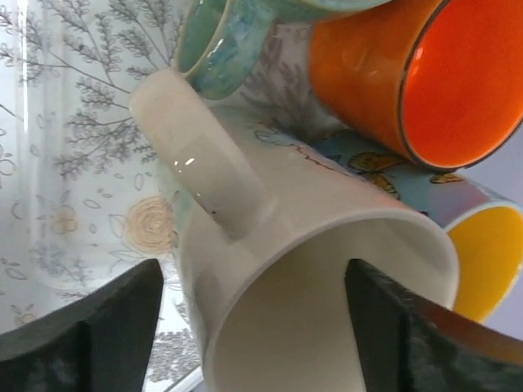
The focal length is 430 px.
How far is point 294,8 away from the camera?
148 millimetres

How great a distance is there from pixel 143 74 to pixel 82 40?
0.031 meters

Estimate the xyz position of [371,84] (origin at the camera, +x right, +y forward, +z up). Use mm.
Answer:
(48, 194, 49)

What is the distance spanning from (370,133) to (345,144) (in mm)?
34

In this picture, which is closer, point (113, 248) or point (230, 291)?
point (230, 291)

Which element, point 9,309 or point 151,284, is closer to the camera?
point 151,284

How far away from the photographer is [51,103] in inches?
8.10

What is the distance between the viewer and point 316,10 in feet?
0.482

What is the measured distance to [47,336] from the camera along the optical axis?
0.079 meters

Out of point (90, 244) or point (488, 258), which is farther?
point (90, 244)

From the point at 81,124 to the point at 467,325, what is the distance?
0.194 m

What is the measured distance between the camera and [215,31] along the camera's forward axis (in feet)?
0.524

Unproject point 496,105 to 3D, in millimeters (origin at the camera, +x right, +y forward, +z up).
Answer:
(120, 224, 46)

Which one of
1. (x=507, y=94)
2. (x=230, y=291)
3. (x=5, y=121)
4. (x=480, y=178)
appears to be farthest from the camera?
(x=480, y=178)

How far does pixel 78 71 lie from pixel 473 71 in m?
0.205

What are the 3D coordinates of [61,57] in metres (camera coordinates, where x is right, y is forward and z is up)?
(-0.092, 0.199, 0.064)

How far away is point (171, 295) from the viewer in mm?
280

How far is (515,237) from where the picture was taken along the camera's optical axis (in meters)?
0.207

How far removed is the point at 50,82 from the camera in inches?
7.95

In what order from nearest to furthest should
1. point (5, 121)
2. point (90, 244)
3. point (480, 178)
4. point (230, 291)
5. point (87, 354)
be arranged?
point (87, 354)
point (230, 291)
point (5, 121)
point (90, 244)
point (480, 178)

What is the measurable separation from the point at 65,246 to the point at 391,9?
20.2cm

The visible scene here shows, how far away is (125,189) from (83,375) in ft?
0.549

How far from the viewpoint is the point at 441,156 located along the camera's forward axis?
0.212 meters
